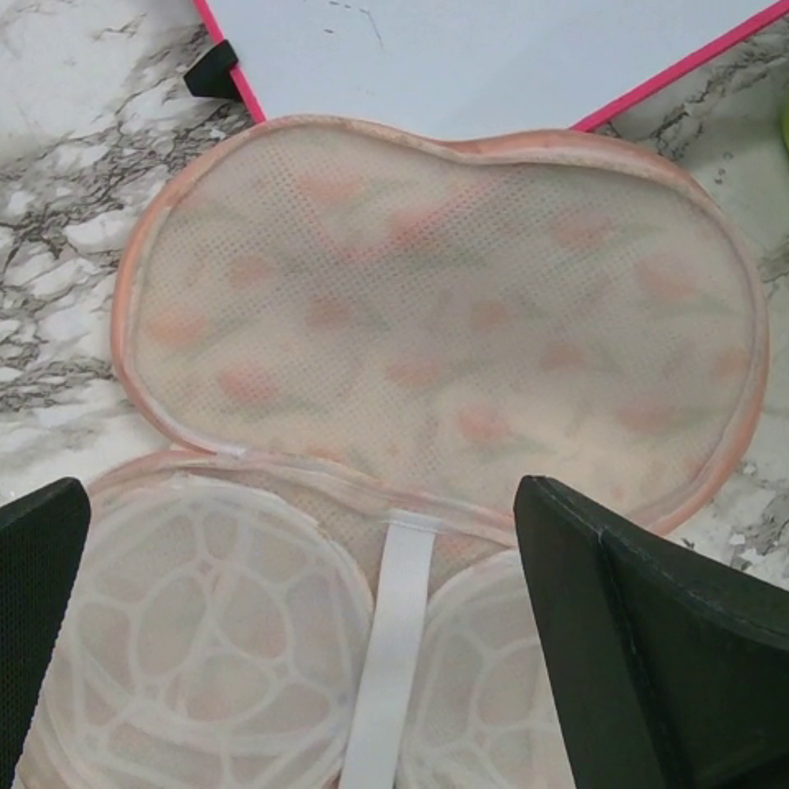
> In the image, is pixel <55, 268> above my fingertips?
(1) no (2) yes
2
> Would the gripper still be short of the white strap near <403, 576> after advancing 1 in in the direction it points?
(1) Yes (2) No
1
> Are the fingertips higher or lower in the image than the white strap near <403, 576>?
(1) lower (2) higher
2
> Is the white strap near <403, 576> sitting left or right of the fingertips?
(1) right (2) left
1
